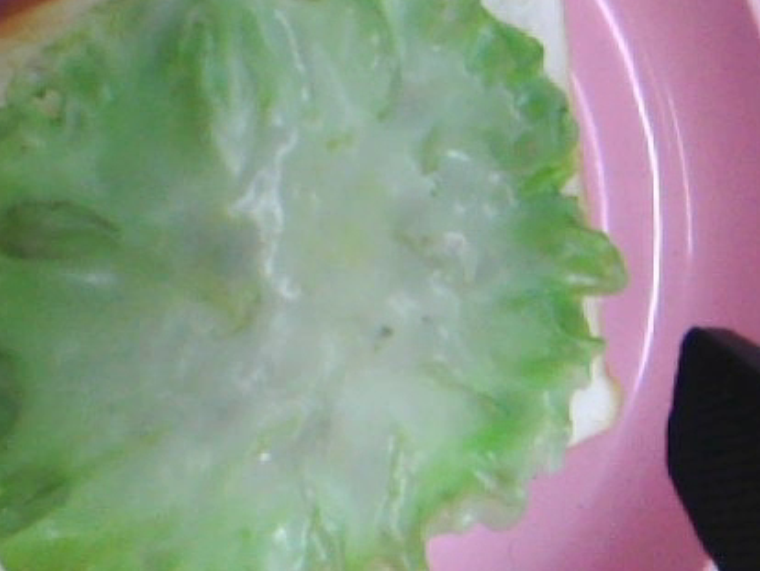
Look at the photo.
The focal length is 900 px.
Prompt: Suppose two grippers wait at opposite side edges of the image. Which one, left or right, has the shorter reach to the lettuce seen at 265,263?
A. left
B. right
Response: A

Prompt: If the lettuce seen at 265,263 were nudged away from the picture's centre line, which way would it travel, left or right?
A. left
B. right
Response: A

